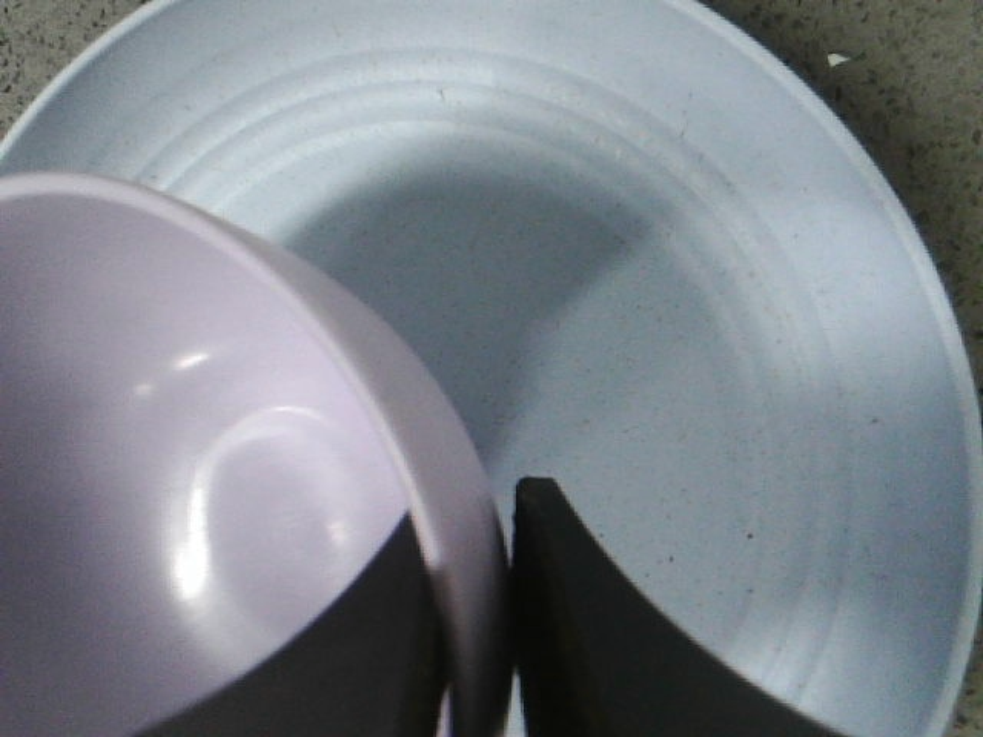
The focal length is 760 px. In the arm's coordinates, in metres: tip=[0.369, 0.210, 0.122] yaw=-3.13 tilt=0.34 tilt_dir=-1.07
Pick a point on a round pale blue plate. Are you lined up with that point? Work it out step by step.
Round pale blue plate: pixel (738, 307)
Going straight down, the gripper lands at: (493, 537)
Offset right in the image ≈ 0.044 m
Offset up in the image ≈ 0.035 m
Image right, in the arm's axes = (cos(yaw), sin(yaw)) = (cos(-3.13), sin(-3.13)) = (-1.000, -0.012)
Image up, in the arm's axes = (-sin(yaw), cos(yaw)) = (0.012, -1.000)
Move = offset right × image right + offset up × image up = 0.044 × (-1.000, -0.012) + 0.035 × (0.012, -1.000) = (-0.044, -0.036) m
Goal = tip + move = (0.369, 0.210) + (-0.044, -0.036) = (0.325, 0.174) m
Distance to move = √((-0.044)² + (-0.036)²) = 0.057 m
Lined up (within 0.02 m)? 0.057 ≥ 0.02, so no
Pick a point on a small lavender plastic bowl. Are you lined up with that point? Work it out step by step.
Small lavender plastic bowl: pixel (200, 459)
Going straight down, the gripper lands at: (493, 537)
Offset right in the image ≈ -0.069 m
Offset up in the image ≈ 0.001 m
Image right, in the arm's axes = (cos(yaw), sin(yaw)) = (cos(-3.13), sin(-3.13)) = (-1.000, -0.012)
Image up, in the arm's axes = (-sin(yaw), cos(yaw)) = (0.012, -1.000)
Move = offset right × image right + offset up × image up = -0.069 × (-1.000, -0.012) + 0.001 × (0.012, -1.000) = (0.069, 0.000) m
Goal = tip + move = (0.369, 0.210) + (0.069, 0.000) = (0.438, 0.210) m
Distance to move = √(0.069² + 0.000²) = 0.069 m
Lined up (within 0.02 m)? 0.069 ≥ 0.02, so no
